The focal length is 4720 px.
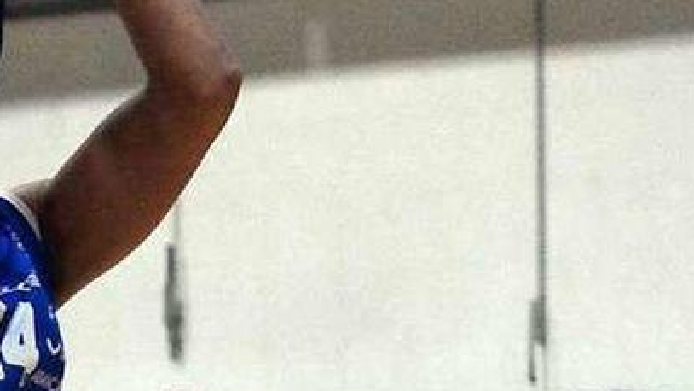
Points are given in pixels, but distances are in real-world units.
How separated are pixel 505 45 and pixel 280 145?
86cm

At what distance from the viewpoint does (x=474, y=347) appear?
1360cm

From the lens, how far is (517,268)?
44.4 ft

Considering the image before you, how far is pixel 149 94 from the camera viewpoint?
6.60 meters

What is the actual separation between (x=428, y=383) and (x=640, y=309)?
774mm

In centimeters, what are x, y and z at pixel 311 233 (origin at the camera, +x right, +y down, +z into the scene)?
(-11, 11, 1415)

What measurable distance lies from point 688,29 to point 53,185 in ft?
22.8

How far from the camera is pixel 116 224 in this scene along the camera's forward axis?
260 inches

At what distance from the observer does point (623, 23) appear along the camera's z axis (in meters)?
13.6

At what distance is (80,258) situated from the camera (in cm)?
661

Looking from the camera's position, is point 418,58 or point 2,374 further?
point 418,58

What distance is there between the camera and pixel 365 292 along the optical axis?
549 inches

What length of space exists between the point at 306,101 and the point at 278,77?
14 centimetres

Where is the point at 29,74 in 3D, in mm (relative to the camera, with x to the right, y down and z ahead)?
(-1017, -389, 15119)

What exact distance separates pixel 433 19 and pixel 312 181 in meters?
0.61

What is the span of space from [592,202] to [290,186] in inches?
46.4

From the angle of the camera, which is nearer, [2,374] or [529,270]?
[2,374]

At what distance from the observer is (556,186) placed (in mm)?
13531

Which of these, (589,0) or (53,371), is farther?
(589,0)

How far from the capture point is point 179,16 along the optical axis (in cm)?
649

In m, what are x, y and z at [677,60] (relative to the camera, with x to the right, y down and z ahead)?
(0.94, -0.38, 13.40)
